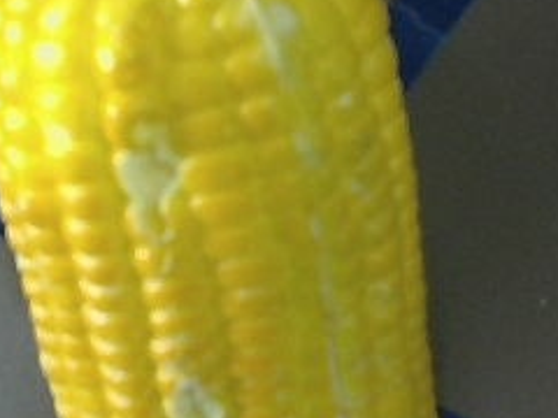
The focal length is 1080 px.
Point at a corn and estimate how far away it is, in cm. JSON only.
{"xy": [198, 147], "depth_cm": 11.4}
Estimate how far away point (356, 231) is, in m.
0.12
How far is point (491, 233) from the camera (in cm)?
17.1
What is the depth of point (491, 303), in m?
0.17
